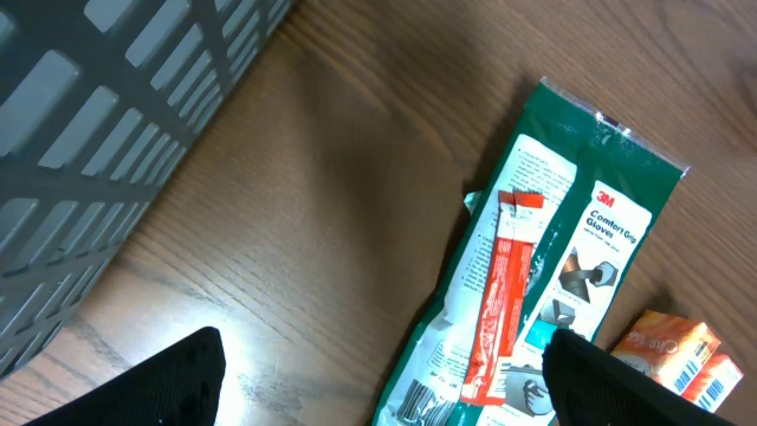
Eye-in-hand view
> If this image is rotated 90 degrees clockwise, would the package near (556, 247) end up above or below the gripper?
Below
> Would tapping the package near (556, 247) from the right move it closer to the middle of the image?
Yes
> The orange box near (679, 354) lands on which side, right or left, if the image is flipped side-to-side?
Left
